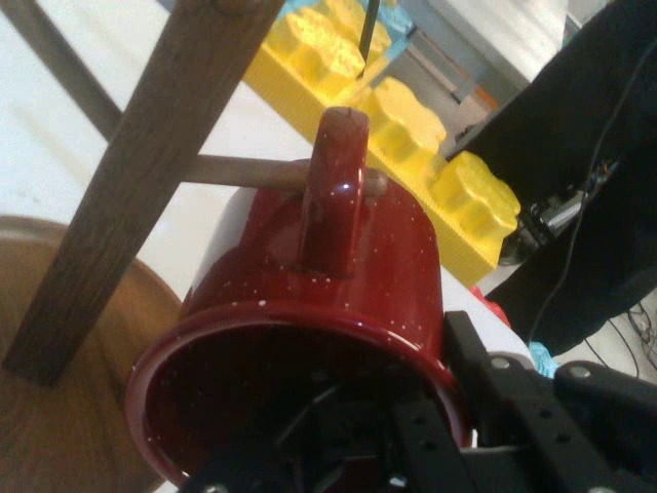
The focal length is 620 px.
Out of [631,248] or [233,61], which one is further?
[631,248]

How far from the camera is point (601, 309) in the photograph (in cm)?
95.2

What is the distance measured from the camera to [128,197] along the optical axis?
186mm

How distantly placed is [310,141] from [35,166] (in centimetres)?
51.2

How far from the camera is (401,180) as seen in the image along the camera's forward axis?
0.821 metres

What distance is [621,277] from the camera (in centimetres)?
91.3

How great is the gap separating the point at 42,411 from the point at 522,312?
2.956ft

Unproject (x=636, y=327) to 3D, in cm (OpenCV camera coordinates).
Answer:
(119.3, 31.7, 243.5)

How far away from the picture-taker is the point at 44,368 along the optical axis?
24.7 centimetres

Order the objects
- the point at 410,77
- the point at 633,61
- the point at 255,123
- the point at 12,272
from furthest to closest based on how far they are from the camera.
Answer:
1. the point at 410,77
2. the point at 633,61
3. the point at 255,123
4. the point at 12,272

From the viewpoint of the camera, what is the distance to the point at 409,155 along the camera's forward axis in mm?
827

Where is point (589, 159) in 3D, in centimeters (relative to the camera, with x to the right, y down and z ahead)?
(36.3, -12.0, 87.4)

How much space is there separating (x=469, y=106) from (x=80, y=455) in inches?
103.89

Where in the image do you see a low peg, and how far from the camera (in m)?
[241, 172], 0.178 m

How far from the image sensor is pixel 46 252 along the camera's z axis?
0.293 m

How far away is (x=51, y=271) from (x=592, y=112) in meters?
0.790

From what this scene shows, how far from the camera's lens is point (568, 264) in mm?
934

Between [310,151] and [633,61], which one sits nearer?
[310,151]
